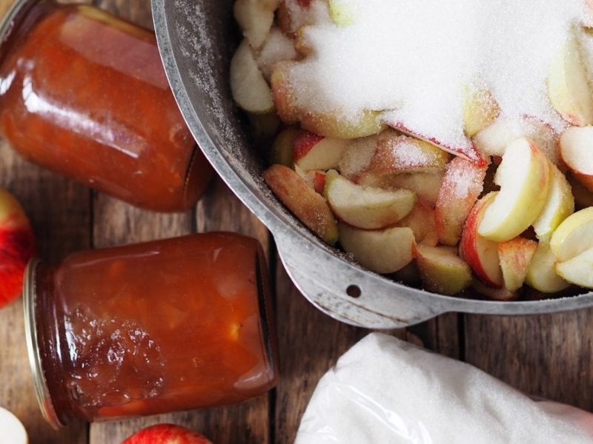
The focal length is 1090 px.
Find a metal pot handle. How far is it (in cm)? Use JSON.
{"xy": [351, 288], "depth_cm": 52.2}
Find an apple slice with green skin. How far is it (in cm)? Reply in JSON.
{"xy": [517, 192], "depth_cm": 53.8}
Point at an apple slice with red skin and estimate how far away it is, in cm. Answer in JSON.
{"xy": [481, 246], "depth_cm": 55.5}
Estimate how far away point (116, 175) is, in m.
0.621
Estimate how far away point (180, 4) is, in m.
0.548
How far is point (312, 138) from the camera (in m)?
0.581
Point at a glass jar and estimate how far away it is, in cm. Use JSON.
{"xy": [150, 328], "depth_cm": 59.9}
